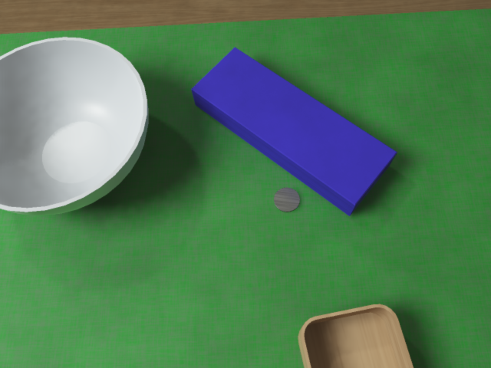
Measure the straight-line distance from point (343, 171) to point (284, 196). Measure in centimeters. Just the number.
6

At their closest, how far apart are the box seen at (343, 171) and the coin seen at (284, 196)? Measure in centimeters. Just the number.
1

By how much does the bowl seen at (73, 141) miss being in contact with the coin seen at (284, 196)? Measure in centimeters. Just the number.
12

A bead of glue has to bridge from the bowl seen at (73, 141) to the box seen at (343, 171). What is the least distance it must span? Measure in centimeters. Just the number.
5

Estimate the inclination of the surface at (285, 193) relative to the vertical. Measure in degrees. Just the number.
90

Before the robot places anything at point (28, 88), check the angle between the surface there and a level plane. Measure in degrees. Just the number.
60

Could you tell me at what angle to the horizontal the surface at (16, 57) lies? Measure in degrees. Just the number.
81

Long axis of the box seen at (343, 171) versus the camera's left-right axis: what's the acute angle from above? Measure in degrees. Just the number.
40

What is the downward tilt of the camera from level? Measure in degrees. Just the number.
67

